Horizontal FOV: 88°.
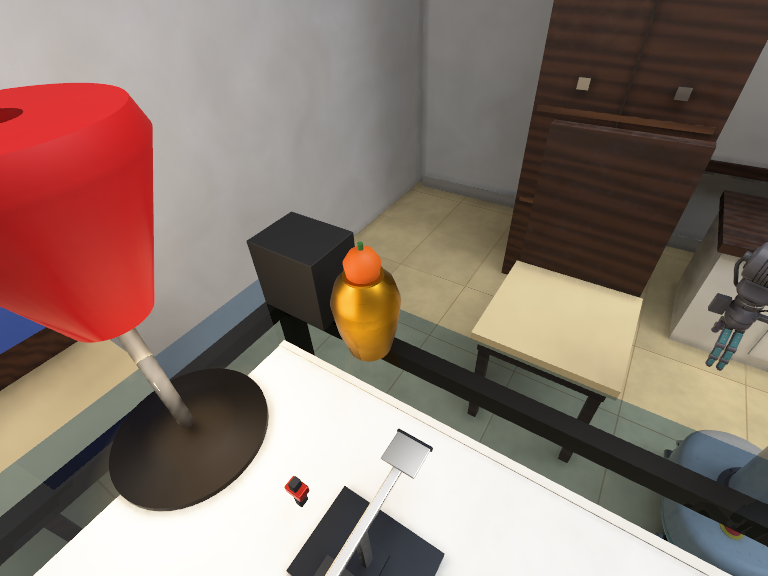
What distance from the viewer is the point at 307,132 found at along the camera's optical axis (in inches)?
73.73

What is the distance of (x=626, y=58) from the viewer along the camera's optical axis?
1364 millimetres

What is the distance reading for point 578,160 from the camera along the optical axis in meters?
1.174

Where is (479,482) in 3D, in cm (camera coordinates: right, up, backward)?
(14.8, -30.0, -61.6)

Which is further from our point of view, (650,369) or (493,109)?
(493,109)

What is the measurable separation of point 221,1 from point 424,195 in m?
1.768

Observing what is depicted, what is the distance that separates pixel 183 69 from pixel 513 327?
4.432 ft

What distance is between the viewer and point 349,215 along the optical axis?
239.2cm

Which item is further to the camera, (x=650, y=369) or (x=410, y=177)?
(x=410, y=177)

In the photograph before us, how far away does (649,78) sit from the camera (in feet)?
4.466

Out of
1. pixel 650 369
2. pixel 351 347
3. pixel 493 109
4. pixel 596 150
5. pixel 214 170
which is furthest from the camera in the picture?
pixel 493 109

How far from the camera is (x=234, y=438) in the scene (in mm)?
668

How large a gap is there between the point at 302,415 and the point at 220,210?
1.161 meters

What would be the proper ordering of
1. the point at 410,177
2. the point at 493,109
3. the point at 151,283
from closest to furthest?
the point at 151,283
the point at 493,109
the point at 410,177

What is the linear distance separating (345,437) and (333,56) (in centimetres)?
178.0

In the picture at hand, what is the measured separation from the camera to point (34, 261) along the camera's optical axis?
1.119ft

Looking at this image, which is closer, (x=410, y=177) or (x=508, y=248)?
(x=508, y=248)

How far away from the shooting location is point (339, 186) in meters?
2.216

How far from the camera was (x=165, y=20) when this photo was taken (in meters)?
1.215

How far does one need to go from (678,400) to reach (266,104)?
2007mm

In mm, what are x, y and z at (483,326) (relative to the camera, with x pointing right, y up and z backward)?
(310, -120, -1244)

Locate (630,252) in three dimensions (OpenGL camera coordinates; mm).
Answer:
(768, 111, -1244)

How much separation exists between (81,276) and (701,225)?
2734 millimetres
